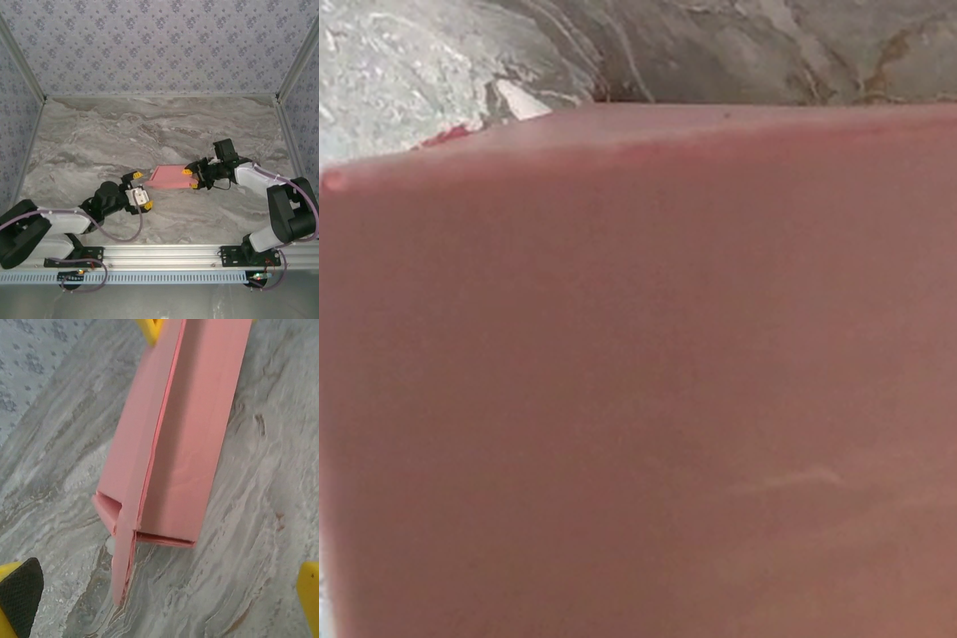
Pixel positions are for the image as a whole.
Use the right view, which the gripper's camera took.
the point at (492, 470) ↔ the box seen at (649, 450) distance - 0.9 cm
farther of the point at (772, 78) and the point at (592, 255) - the point at (772, 78)
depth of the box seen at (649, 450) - 5.5 cm
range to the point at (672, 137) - 5.2 cm
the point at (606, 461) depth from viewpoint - 5.5 cm
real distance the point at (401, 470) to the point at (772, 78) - 10.6 cm
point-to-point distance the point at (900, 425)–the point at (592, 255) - 2.4 cm
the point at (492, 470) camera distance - 5.4 cm
